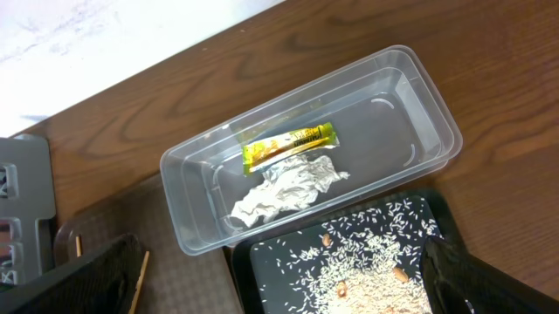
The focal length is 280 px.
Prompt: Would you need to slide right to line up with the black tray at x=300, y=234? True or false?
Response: true

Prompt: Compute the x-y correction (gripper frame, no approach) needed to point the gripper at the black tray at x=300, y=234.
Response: right: 3.0 centimeters / down: 18.9 centimeters

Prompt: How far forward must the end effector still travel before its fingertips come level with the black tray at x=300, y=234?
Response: 23.8 centimeters

